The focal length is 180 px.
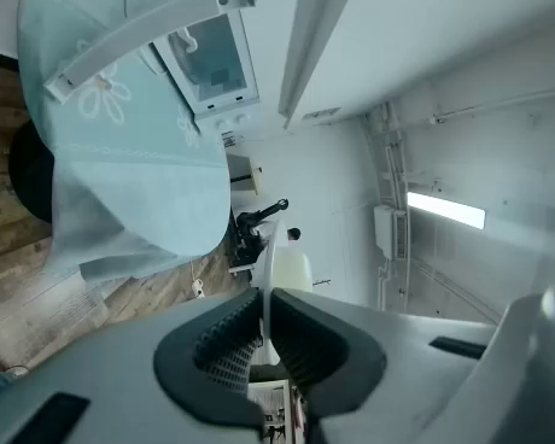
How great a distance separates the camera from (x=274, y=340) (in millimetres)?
106

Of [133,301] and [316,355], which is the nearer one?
[316,355]

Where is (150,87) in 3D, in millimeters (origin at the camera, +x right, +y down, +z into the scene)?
(-311, -325, 312)

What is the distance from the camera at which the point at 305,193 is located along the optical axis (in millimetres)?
3446

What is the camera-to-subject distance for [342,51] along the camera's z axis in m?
0.850

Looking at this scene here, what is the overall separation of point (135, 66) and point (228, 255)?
9.324 feet

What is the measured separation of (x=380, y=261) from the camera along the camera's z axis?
3785mm

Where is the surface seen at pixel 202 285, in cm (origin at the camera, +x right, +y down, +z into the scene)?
(-80.6, 70.6, 185.6)

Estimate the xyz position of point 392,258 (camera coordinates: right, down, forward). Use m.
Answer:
(2.160, 0.726, 3.159)

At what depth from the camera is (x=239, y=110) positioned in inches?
21.68

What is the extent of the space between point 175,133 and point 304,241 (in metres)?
3.380

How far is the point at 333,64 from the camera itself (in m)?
1.022

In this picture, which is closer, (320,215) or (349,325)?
(349,325)

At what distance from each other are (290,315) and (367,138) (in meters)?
4.102

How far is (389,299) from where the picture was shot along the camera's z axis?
3.610 metres

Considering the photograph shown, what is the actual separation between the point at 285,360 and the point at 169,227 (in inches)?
13.94

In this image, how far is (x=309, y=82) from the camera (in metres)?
1.284

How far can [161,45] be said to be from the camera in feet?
0.947

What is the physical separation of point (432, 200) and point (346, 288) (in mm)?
2703

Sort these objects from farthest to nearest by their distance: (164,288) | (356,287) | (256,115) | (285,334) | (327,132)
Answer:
(356,287) → (327,132) → (164,288) → (256,115) → (285,334)

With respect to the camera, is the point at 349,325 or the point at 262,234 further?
the point at 262,234

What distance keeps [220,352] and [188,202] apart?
1.519ft

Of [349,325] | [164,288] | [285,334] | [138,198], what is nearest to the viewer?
[349,325]
